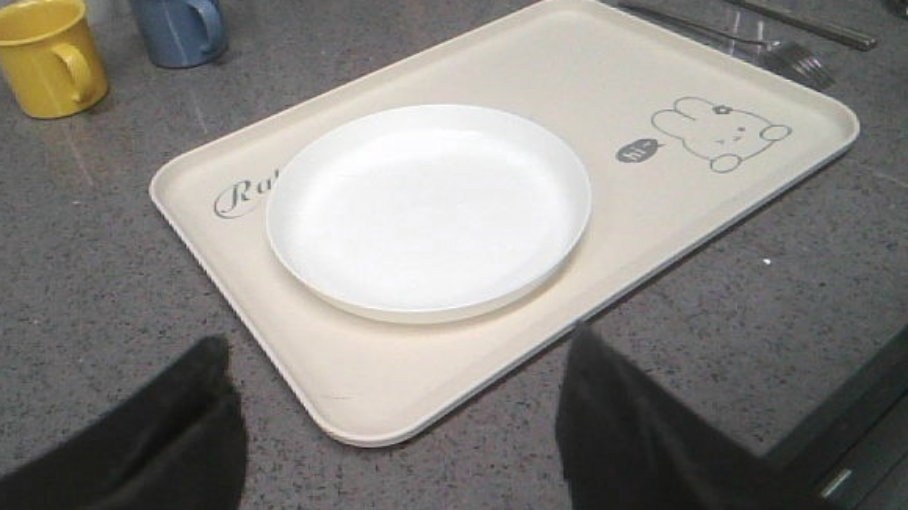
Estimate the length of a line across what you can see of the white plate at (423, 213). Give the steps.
Physical size ~ 17.9 cm
Edge pixels: (266, 214), (587, 214)
Size in the image = 587 - 266 = 321 px
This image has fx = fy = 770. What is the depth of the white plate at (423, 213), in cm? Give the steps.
Distance = focal length * physical size / size in the image = 770 * 17.9 / 321 = 42.9 cm
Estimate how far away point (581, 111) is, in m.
0.52
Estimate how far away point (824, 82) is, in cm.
51.6
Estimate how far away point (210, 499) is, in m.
0.10
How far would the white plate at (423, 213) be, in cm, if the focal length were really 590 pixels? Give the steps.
Distance = focal length * physical size / size in the image = 590 * 17.9 / 321 = 32.9 cm
